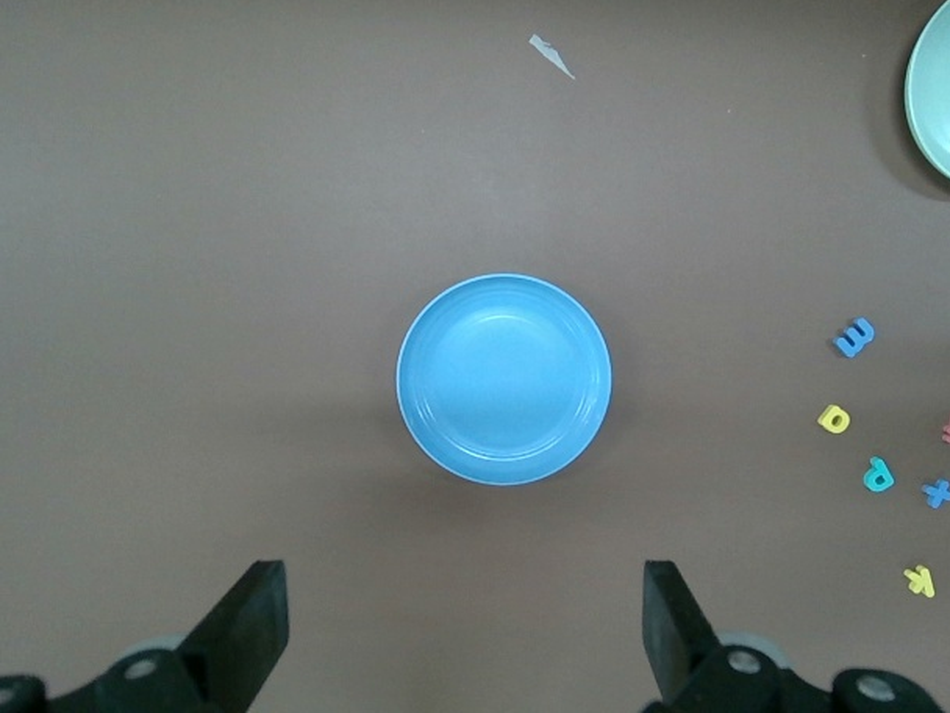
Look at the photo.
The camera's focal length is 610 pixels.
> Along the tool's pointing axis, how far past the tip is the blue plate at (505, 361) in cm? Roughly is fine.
About 42 cm.
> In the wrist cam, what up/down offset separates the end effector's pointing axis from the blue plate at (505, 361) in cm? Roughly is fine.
Nudge it 1 cm up.
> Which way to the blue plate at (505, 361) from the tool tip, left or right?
Confirmed: right.
